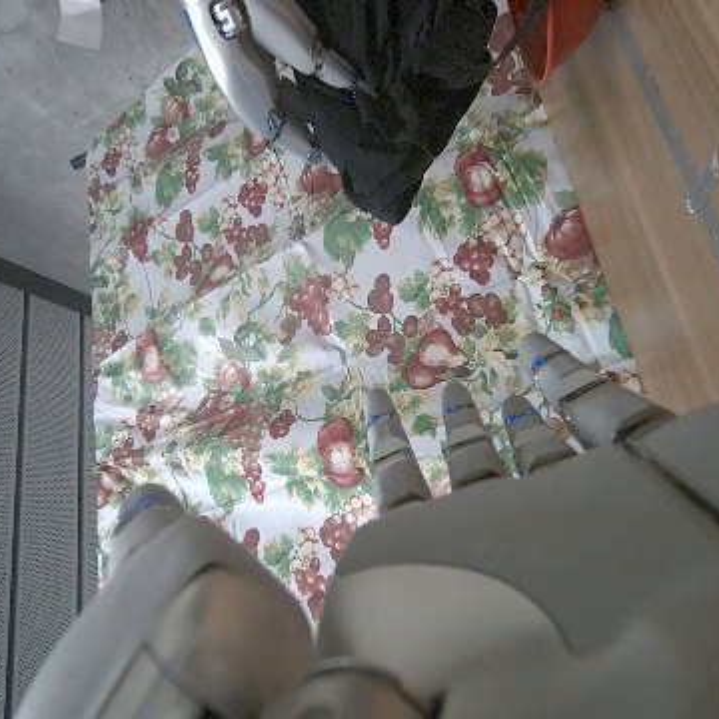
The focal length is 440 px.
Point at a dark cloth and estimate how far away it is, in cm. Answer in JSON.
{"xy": [410, 40], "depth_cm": 34.3}
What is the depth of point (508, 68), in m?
0.680
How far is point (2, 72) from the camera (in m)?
0.926
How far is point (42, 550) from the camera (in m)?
1.288
